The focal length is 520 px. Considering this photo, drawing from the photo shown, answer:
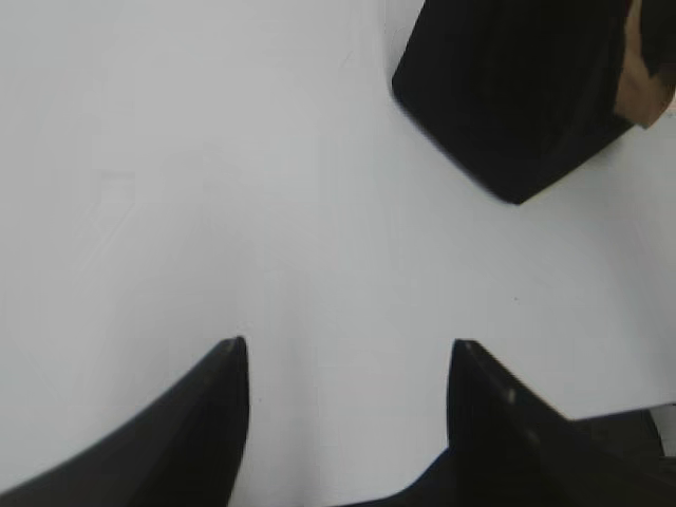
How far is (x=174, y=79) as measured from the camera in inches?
18.22

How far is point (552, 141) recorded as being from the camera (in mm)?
354

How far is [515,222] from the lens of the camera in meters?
0.404

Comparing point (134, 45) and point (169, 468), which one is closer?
point (169, 468)

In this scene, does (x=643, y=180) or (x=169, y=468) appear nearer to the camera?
(x=169, y=468)

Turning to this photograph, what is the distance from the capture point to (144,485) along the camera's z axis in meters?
0.066

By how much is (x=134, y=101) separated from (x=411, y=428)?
1.130 feet

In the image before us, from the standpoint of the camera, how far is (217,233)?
386 mm

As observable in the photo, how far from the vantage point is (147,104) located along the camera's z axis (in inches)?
17.56

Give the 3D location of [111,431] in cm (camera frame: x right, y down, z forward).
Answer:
(-13.8, 11.6, 31.5)

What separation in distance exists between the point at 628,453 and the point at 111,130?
0.441 m

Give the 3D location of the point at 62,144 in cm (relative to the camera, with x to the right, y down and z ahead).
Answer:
(-22.3, -7.6, 41.9)

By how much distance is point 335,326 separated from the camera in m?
0.354

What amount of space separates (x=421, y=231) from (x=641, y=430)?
19.1 cm

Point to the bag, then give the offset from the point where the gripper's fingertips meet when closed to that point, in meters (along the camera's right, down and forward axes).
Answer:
(518,95), offset (0.118, -0.130, 0.234)

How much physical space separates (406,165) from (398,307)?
0.128 meters

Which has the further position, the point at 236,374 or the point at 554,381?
the point at 554,381

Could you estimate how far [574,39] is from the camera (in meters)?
0.307
